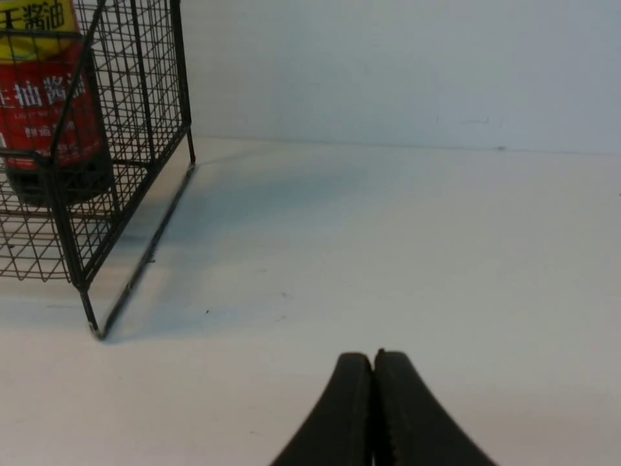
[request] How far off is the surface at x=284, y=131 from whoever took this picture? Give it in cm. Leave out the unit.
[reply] 58.1
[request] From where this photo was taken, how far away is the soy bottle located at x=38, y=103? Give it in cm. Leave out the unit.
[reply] 35.3
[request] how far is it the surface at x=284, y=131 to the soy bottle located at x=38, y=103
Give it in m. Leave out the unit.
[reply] 0.264
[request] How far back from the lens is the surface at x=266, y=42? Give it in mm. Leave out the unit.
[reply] 530
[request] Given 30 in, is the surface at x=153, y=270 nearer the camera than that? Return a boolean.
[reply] true
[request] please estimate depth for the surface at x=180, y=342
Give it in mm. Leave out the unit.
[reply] 364
